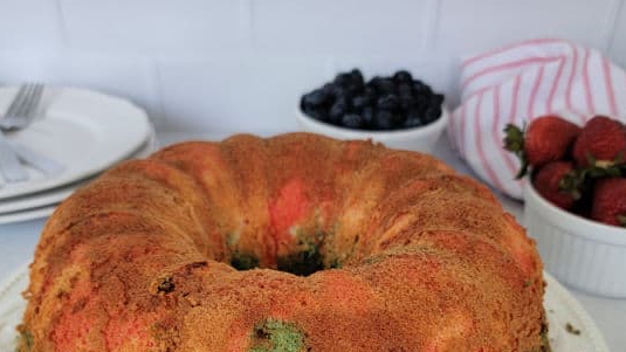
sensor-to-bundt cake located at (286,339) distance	17.6 inches
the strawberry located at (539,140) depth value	25.7 inches
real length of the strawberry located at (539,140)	2.0 inches
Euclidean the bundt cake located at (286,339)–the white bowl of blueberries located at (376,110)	12.1 inches
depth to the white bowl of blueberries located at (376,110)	27.8 inches
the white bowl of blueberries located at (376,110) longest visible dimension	4.1 inches
